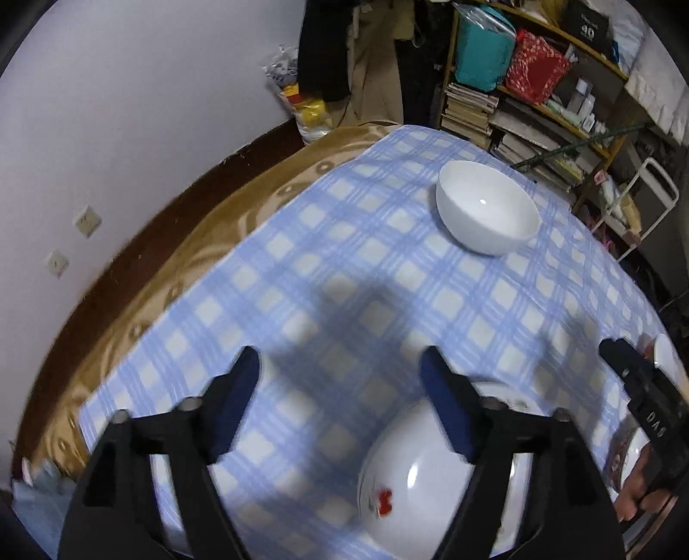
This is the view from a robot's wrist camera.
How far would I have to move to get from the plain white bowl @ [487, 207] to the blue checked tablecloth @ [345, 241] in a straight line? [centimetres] 18.9 centimetres
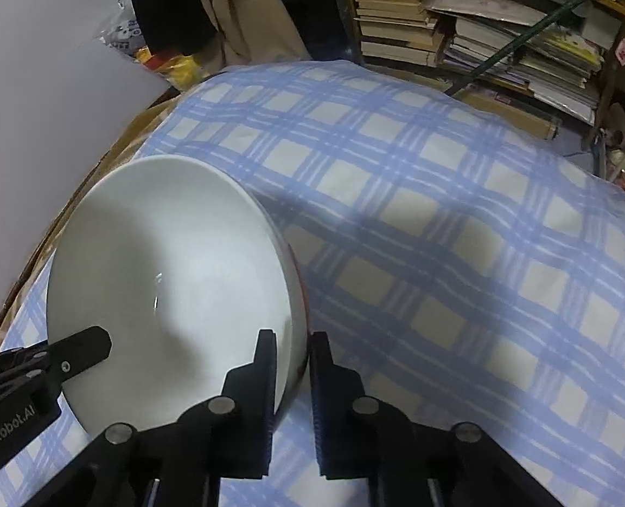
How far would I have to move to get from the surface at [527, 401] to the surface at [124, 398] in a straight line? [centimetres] 20.2 centimetres
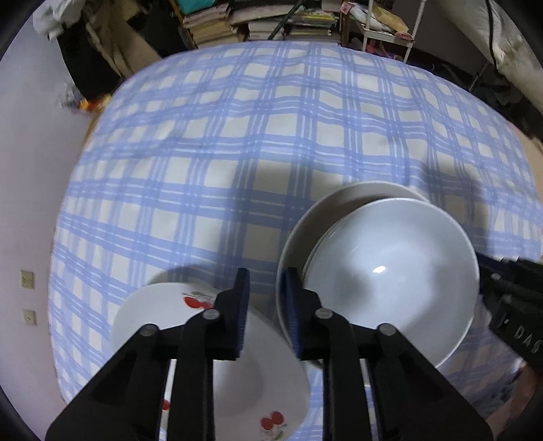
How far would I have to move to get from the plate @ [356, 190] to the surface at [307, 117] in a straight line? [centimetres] 11.1 centimetres
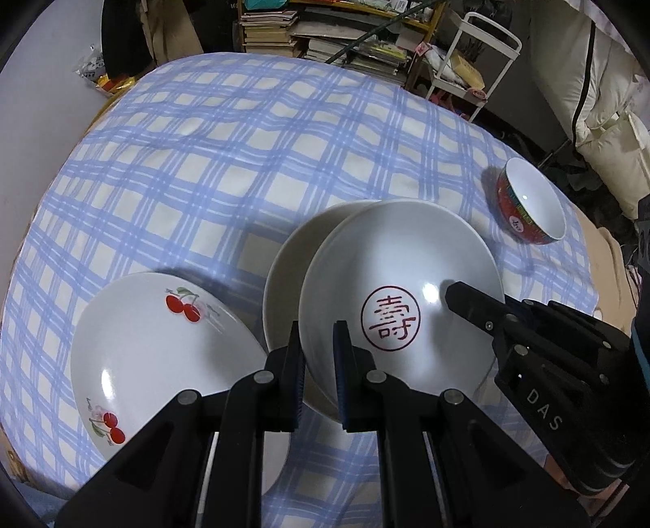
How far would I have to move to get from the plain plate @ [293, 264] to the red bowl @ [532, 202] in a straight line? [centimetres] 31.1 centimetres
